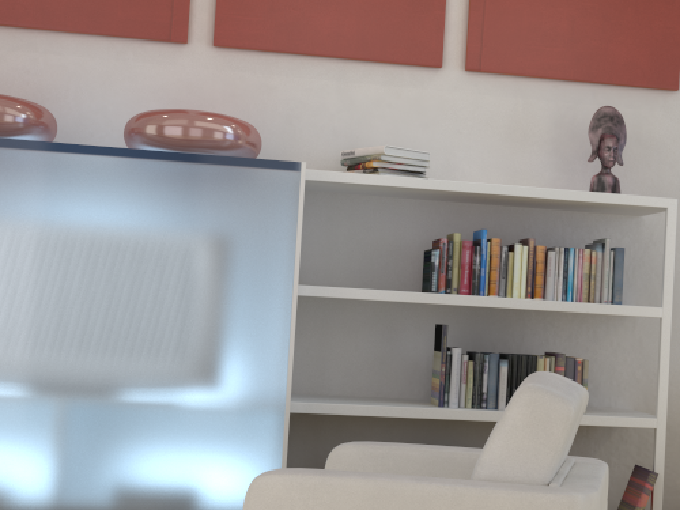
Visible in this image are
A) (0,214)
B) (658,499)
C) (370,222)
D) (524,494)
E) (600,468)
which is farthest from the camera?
(370,222)

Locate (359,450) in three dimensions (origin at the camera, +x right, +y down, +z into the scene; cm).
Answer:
(7, 63, 392)

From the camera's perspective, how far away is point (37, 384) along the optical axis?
14.8ft

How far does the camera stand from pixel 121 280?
4.56 metres

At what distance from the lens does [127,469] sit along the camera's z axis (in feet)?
14.9

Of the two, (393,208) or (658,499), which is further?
(393,208)

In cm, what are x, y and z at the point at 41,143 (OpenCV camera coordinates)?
(-109, -41, 455)

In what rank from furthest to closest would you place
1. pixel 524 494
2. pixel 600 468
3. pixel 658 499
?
1. pixel 658 499
2. pixel 600 468
3. pixel 524 494

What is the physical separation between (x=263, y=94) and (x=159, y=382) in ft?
4.71

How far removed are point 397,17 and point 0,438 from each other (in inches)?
95.2

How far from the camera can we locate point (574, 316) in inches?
212

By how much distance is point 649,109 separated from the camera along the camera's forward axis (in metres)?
5.47

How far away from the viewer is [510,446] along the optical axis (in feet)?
10.4

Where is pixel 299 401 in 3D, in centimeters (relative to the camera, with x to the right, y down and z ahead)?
(-16, 58, 484)

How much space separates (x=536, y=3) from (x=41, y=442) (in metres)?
2.83

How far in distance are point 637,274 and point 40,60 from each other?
278 centimetres

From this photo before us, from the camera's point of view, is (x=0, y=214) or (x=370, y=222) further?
(x=370, y=222)

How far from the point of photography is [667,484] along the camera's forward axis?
17.7 ft

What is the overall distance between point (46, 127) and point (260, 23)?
1.05 metres

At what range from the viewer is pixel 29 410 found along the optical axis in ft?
14.8

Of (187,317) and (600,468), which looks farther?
(187,317)

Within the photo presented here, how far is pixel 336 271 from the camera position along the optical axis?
5.31 metres

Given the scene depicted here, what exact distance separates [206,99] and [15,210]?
109 cm
